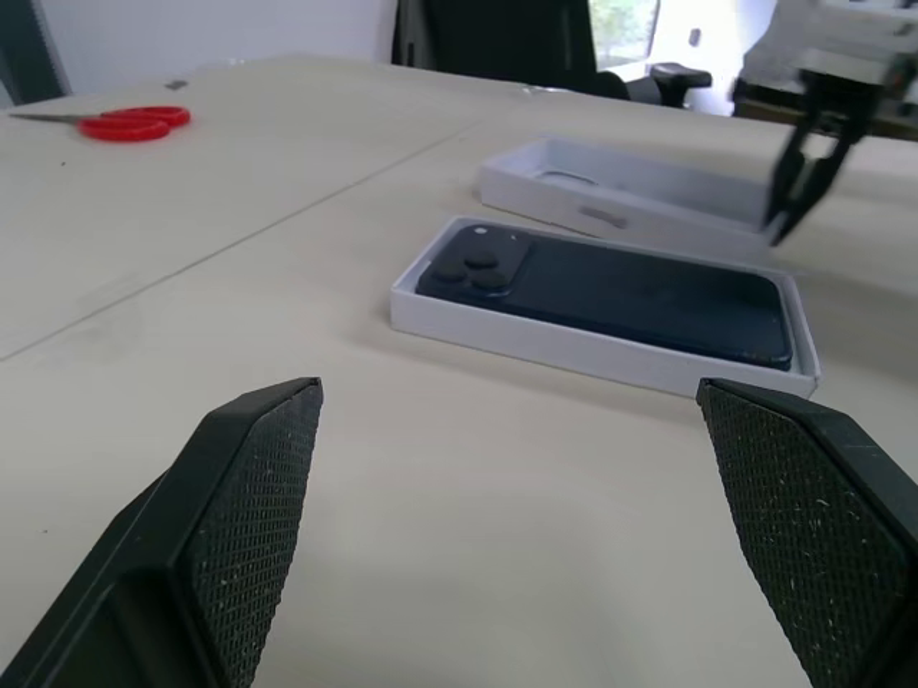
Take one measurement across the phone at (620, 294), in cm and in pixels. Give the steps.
Actual span ~ 16.4 cm
Edge pixels: (433, 259), (786, 325)
Apparent span = sqrt((786 - 433)**2 + (325 - 259)**2) = 359 px
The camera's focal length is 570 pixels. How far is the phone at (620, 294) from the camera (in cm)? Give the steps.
Depth = focal length * actual span / apparent span = 570 * 16.4 / 359 = 26.0 cm
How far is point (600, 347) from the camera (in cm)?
23.5
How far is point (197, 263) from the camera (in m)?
0.31
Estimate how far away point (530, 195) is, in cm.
38.1
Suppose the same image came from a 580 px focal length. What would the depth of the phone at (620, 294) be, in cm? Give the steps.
Depth = focal length * actual span / apparent span = 580 * 16.4 / 359 = 26.5 cm
